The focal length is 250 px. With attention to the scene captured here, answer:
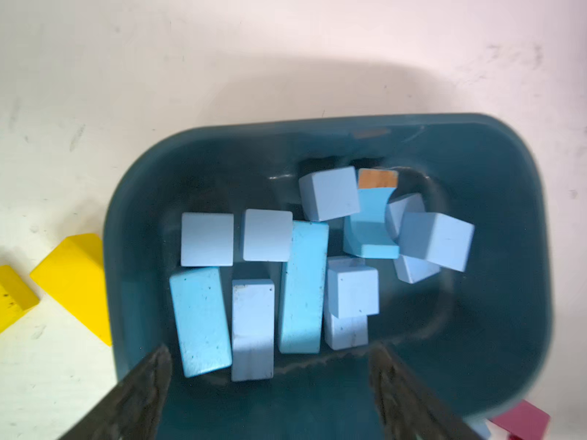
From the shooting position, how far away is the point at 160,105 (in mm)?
160

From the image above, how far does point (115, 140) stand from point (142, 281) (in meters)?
0.10

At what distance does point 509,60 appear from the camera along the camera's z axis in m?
0.24

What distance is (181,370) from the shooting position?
146 millimetres

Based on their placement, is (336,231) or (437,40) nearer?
(336,231)

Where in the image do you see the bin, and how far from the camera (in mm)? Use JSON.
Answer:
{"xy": [493, 190], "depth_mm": 188}

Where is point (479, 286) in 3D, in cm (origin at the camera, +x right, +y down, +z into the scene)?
(14.2, 4.8, 20.7)

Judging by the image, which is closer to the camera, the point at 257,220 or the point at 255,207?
the point at 257,220

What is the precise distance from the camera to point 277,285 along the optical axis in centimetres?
18.5

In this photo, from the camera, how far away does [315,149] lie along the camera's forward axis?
0.507 ft

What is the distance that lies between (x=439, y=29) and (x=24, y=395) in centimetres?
39.8

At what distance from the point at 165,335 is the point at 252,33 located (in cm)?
19.9

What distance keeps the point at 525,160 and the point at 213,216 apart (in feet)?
0.63

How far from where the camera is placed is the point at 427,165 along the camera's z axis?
0.21 m

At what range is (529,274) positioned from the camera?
0.18 m

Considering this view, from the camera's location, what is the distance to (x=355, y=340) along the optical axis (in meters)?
0.19

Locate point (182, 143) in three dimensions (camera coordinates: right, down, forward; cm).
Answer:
(-5.0, -3.2, 10.7)
